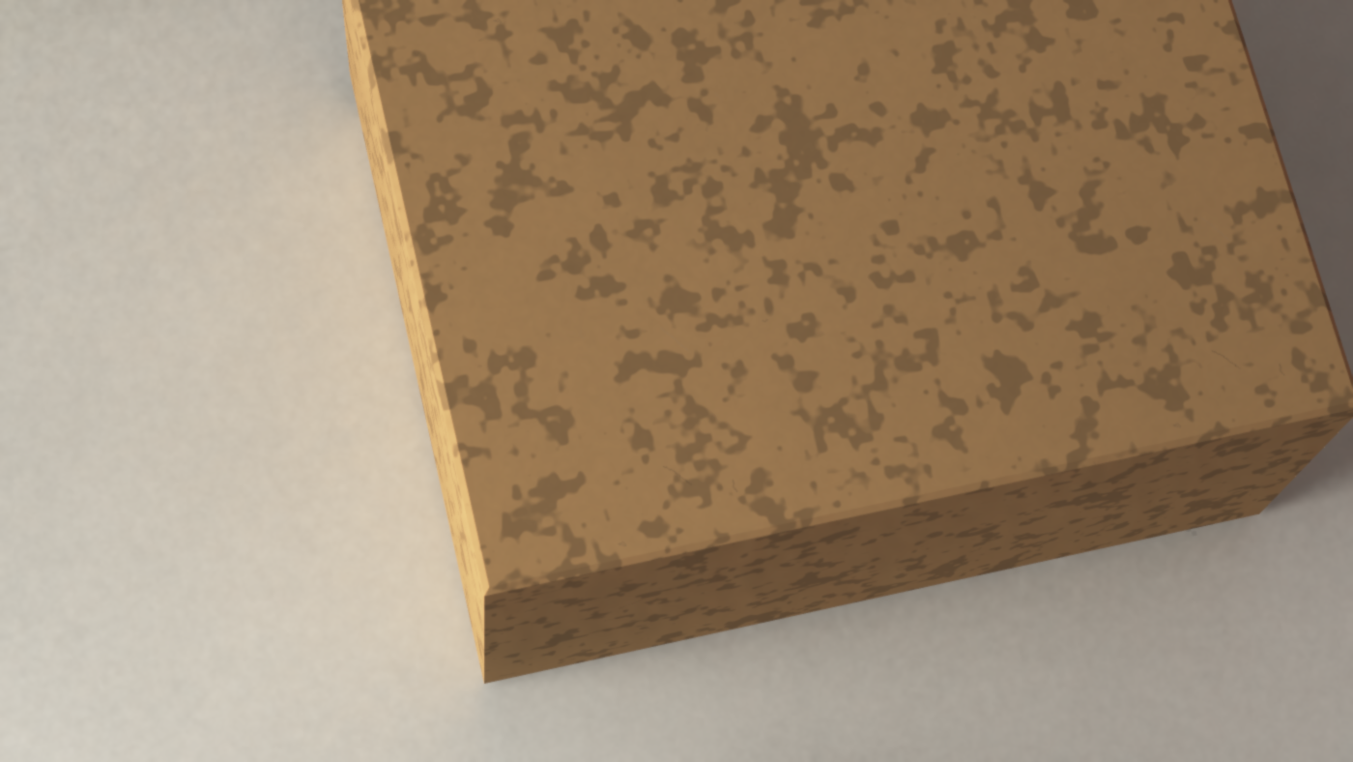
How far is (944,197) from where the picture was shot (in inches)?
14.85

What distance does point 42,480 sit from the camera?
41.3 centimetres

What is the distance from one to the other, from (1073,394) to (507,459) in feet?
0.240

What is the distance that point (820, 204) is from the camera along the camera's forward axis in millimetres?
376

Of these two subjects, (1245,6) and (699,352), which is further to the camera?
(1245,6)

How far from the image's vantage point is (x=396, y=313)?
1.391 feet

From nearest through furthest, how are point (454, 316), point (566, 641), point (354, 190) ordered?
point (454, 316) < point (566, 641) < point (354, 190)

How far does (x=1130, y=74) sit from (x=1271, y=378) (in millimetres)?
45

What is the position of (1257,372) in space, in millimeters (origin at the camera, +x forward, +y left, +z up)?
(372, -75, 1)

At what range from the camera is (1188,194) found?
0.380 metres

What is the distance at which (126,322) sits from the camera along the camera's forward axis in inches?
16.57

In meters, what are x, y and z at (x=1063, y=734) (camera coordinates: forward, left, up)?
(0.411, -0.055, -0.051)

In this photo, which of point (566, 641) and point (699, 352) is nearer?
point (699, 352)

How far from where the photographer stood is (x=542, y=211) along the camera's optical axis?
373mm

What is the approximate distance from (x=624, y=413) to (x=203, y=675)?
0.268ft

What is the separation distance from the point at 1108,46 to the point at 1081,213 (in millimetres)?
25

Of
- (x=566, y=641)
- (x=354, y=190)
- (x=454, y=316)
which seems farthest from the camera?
(x=354, y=190)

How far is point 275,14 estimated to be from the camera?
0.438 metres

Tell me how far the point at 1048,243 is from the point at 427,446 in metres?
0.099

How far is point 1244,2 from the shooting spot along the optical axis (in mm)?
449

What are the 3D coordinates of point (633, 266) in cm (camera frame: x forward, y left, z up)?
(37.1, 0.6, 1.5)

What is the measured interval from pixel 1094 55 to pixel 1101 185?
0.019 metres
